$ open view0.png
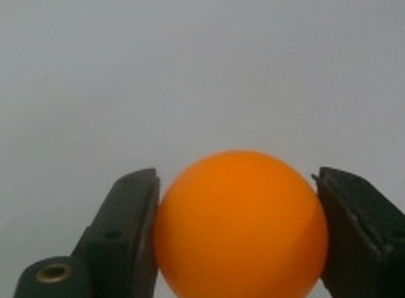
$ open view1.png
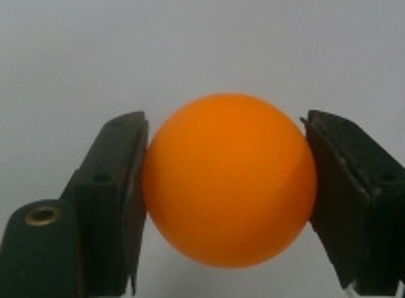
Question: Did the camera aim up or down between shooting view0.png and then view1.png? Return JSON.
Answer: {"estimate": "down"}

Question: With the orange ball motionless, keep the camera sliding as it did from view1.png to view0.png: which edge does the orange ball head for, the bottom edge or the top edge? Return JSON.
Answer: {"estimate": "the bottom edge"}

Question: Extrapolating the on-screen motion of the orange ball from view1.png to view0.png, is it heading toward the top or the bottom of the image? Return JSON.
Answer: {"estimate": "the bottom"}

